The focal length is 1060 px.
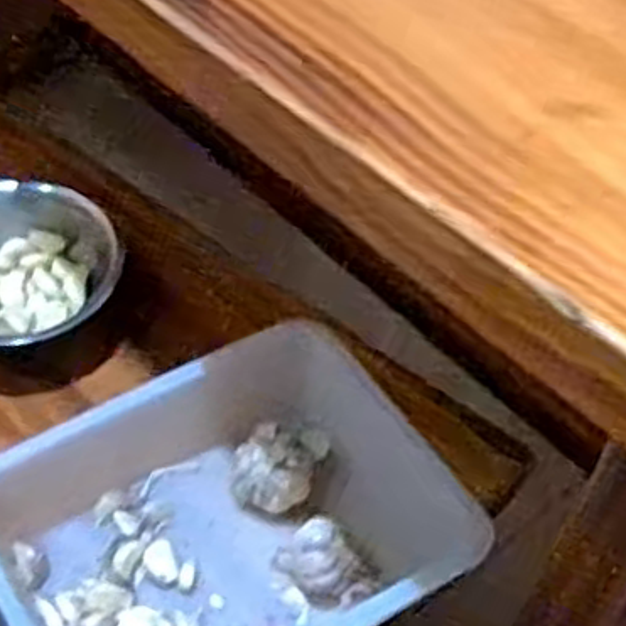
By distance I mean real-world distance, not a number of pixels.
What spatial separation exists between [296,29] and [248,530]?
33.3cm

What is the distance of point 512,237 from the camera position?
0.400m

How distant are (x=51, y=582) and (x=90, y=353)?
190 mm

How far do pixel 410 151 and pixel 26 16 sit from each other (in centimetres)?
61.5

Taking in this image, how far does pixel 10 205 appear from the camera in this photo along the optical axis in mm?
808

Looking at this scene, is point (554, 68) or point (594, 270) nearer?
point (594, 270)

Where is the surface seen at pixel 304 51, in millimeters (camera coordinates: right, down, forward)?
(-6, -111, 472)

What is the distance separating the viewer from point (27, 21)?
0.935 m

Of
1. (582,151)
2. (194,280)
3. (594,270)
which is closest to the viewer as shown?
(594,270)

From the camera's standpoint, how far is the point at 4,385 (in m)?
0.771

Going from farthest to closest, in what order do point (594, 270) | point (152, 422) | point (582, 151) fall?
point (152, 422)
point (582, 151)
point (594, 270)

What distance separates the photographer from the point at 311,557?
0.639 m

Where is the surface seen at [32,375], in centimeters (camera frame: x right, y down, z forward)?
(-21.0, 4.6, 77.3)

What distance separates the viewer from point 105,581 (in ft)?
2.106

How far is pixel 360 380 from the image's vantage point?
2.330 ft

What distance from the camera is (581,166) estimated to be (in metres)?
0.428

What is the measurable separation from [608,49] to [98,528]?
40.9 cm

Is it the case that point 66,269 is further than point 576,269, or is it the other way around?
point 66,269

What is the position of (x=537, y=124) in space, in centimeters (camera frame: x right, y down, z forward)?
(8.6, -7.3, 44.7)

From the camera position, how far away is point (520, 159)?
0.432 m

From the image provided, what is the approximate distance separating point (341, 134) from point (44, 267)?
0.441m

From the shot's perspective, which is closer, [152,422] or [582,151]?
[582,151]

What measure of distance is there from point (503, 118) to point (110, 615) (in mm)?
376
